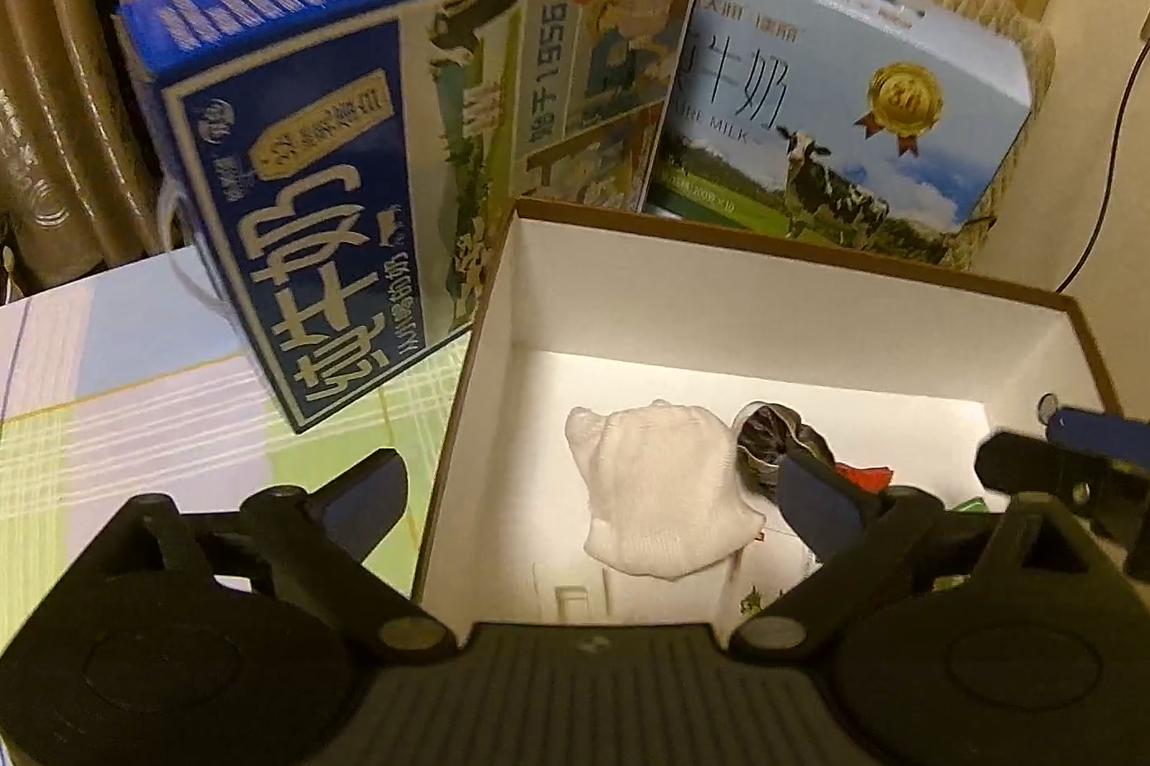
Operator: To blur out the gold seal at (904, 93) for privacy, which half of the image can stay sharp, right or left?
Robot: left
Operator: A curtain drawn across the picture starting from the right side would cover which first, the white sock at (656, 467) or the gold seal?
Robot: the gold seal
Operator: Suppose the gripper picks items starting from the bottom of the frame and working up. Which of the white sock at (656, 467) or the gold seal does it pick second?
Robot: the gold seal
